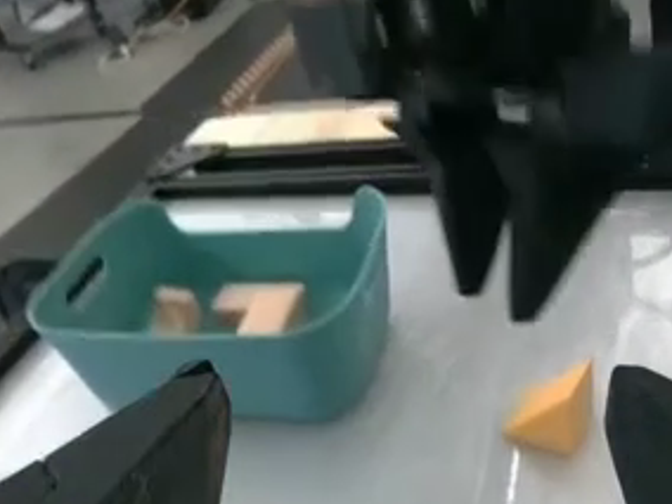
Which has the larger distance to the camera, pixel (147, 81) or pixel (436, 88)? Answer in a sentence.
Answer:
Between pixel (147, 81) and pixel (436, 88), the greater distance from the camera belongs to pixel (147, 81).
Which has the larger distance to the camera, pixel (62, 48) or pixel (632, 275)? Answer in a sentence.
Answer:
Between pixel (62, 48) and pixel (632, 275), the greater distance from the camera belongs to pixel (62, 48).
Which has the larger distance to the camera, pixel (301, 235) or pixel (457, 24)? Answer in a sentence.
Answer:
Between pixel (301, 235) and pixel (457, 24), the greater distance from the camera belongs to pixel (301, 235).
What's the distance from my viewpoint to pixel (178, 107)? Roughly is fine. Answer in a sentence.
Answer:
From the viewpoint of this photo, pixel (178, 107) is 3630 millimeters away.
